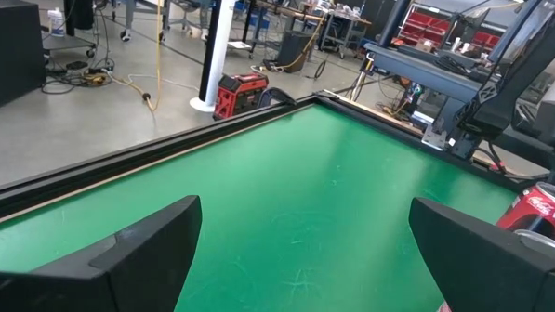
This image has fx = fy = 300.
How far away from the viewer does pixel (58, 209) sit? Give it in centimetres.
29.0
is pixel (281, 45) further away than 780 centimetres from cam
No
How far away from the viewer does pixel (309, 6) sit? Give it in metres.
4.609
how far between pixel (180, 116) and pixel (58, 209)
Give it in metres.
2.135
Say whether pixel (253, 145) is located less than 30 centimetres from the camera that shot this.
No
